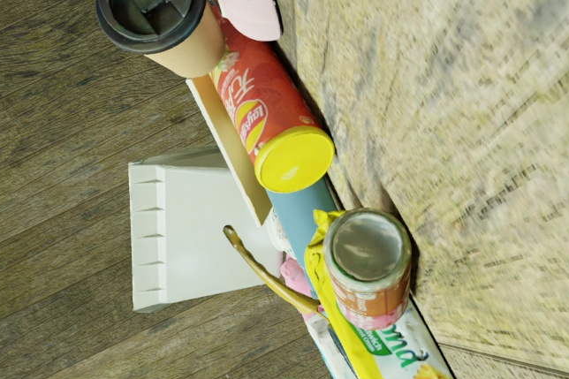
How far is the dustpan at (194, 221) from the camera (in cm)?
113.5
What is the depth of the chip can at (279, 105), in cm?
75.9
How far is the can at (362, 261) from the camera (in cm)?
58.6
